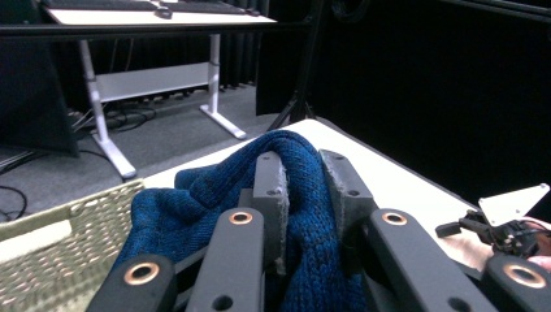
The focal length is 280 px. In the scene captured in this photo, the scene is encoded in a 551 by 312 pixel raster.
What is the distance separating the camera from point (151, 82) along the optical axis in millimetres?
1680

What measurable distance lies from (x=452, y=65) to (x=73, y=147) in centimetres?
173.2

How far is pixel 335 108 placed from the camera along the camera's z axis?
1.75 meters

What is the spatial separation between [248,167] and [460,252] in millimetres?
526

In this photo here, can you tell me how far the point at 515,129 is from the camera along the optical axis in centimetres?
112.6

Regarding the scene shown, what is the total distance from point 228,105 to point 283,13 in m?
0.90

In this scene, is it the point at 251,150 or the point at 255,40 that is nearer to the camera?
the point at 251,150

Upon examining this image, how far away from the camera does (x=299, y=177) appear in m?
0.10

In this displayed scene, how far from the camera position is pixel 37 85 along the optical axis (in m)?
1.11

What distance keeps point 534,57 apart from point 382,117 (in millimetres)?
649

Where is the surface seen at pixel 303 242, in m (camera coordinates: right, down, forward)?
(0.008, 0.025, 0.080)

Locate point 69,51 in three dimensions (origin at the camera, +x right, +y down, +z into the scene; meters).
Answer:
(-1.114, -0.567, 1.518)

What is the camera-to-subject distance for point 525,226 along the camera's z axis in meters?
0.39

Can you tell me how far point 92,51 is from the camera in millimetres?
1539

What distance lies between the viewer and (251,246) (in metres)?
0.06

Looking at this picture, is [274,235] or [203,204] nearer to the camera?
[274,235]

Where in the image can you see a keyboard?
(98, 4)

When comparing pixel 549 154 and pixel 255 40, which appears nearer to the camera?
pixel 549 154
